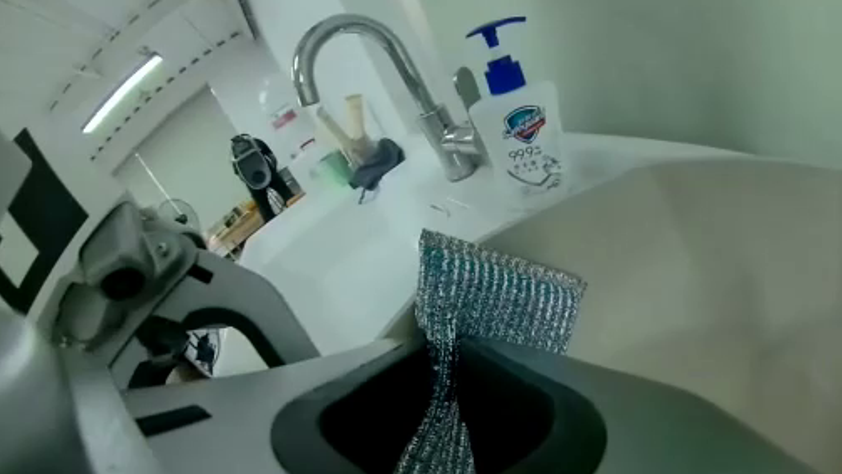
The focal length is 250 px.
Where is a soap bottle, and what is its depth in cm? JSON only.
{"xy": [519, 128], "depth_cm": 19.6}
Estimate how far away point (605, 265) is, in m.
0.123
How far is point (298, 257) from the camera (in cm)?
53.2
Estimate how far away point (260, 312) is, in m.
0.100
